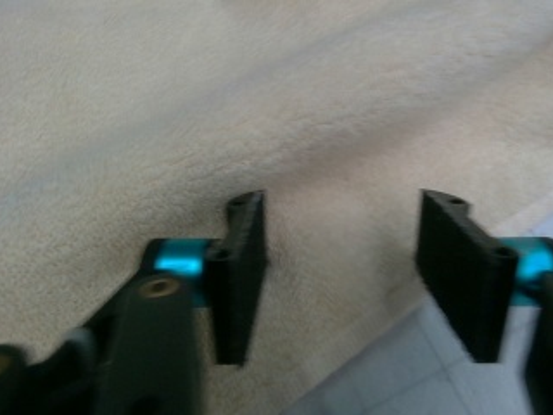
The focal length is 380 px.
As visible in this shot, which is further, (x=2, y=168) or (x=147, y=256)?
(x=2, y=168)

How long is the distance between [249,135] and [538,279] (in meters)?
0.106

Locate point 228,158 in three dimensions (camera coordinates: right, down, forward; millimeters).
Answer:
(-17, -18, 136)

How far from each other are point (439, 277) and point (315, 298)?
1.51 inches

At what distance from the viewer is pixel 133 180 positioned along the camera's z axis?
0.133 metres

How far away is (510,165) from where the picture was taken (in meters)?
0.143

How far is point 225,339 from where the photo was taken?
7.7cm

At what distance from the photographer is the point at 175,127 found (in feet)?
0.501

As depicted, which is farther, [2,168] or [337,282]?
[2,168]

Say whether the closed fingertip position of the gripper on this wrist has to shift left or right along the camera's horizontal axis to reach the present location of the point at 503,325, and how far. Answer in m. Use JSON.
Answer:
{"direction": "right", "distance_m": 0.028}

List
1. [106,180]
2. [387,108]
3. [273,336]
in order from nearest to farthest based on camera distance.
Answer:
[273,336] < [106,180] < [387,108]

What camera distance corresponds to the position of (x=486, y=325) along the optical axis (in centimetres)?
7.1

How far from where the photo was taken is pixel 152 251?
0.275ft

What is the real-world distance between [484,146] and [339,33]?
85mm

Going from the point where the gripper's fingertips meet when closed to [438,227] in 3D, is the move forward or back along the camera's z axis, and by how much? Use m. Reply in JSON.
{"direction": "back", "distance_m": 0.022}

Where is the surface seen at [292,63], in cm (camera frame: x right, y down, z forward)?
(0.8, -6.6, 17.0)

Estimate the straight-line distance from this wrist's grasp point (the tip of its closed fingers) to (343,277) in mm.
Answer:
17

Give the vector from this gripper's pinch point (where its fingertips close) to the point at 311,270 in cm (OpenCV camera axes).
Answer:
(-0.6, 1.4, 0.8)

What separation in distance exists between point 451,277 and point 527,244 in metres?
0.017

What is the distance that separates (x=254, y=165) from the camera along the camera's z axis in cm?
13.7

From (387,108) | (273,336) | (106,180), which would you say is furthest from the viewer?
(387,108)

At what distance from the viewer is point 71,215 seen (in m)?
0.126

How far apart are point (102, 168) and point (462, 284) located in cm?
12.4

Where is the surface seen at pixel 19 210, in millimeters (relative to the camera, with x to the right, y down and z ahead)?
(-83, 1, 127)

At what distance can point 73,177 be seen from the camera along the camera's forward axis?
0.454 ft

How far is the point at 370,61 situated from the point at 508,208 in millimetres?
86

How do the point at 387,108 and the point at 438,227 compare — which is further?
the point at 387,108
